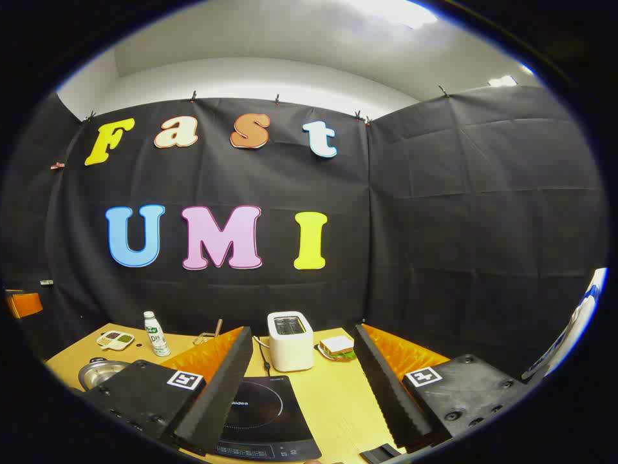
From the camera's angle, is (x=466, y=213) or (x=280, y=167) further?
(x=280, y=167)

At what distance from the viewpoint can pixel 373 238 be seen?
116.7 cm

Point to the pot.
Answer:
[100,373]

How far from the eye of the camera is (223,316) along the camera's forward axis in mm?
834

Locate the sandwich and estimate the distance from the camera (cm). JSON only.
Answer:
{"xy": [338, 347], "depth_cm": 58.5}

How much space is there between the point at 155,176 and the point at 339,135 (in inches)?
42.99

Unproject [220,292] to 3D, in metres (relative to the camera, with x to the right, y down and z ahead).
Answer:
(-0.404, 0.315, 0.844)

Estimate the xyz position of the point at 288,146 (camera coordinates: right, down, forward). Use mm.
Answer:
(-106, -527, 1031)

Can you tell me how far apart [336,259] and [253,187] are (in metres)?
0.594

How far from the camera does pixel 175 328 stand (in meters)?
0.732

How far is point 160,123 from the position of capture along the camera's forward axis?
75.0 cm

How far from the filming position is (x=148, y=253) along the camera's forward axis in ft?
2.361

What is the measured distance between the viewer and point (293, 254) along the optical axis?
39.10 inches

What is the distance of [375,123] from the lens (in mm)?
1222

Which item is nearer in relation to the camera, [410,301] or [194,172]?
[194,172]

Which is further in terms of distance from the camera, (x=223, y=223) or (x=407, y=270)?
(x=407, y=270)

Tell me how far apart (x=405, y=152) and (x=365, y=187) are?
0.354m

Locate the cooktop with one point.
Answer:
(264,412)

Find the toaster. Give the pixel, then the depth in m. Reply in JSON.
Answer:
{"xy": [291, 341], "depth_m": 0.490}

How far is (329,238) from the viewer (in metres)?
1.073

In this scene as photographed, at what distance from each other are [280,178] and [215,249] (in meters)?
0.506
